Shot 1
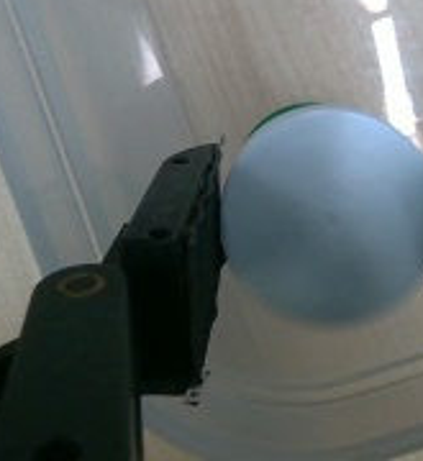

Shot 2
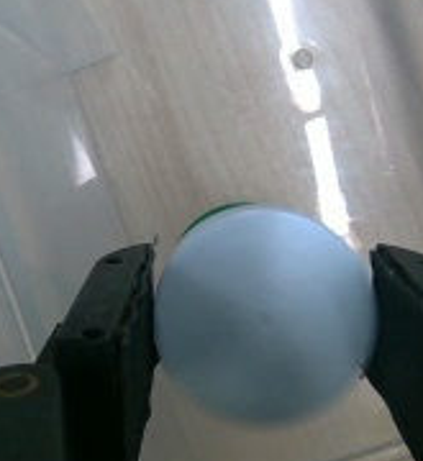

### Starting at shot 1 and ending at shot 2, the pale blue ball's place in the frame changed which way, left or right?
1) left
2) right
1)

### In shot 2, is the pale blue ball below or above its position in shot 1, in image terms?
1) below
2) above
1)

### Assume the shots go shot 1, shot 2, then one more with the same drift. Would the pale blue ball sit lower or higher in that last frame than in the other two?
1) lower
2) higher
1)

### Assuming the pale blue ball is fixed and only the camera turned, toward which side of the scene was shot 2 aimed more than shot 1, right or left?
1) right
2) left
1)

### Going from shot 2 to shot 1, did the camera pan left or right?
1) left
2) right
1)

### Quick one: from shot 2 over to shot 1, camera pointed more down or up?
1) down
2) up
1)

